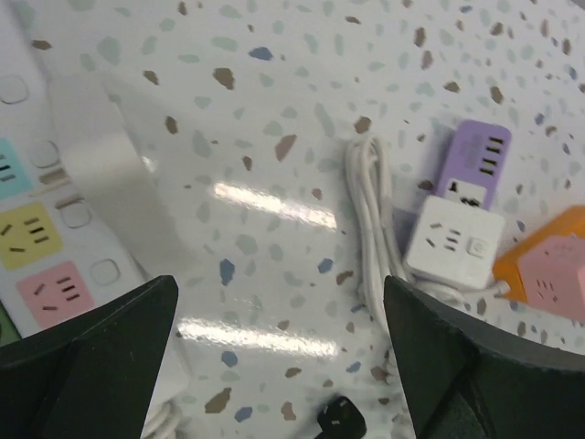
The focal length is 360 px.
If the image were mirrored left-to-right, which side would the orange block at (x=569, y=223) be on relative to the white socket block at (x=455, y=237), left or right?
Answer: left
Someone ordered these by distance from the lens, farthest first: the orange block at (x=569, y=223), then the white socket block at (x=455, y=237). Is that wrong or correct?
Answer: correct
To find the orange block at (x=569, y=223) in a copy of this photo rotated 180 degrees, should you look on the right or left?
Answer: left
